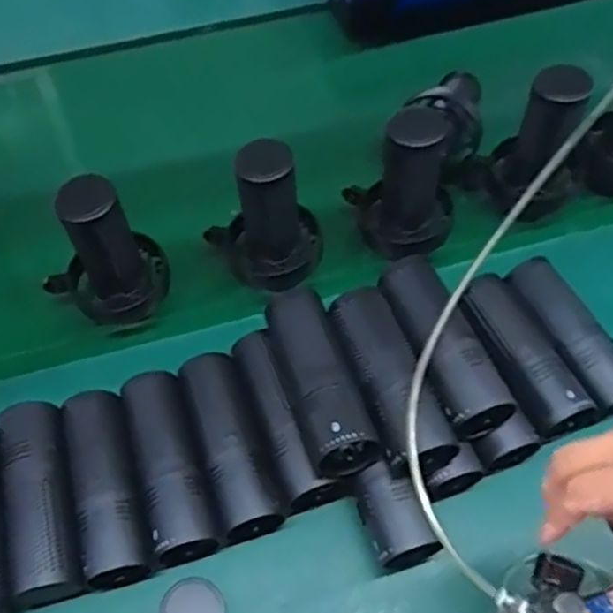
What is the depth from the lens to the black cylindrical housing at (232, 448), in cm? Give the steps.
Opposite edges: (203, 354), (259, 535)
Real size across the line of sight ≈ 16.8 cm
Apparent size = √((259 - 203)² + (535 - 354)²) = 189 px
Focal length ≈ 670 px
Distance = focal length · real size / apparent size = 670 · 16.8 / 189 = 59.6 cm
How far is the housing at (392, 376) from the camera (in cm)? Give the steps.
Opposite edges: (341, 295), (430, 474)
Real size across the line of sight ≈ 16.8 cm
Apparent size = √((430 - 341)² + (474 - 295)²) = 200 px
Distance = focal length · real size / apparent size = 670 · 16.8 / 200 = 56.3 cm
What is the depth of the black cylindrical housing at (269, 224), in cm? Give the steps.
Opposite edges: (264, 137), (264, 290)
Real size across the line of sight ≈ 15.0 cm
Apparent size = 290 - 137 = 153 px
Distance = focal length · real size / apparent size = 670 · 15.0 / 153 = 65.7 cm
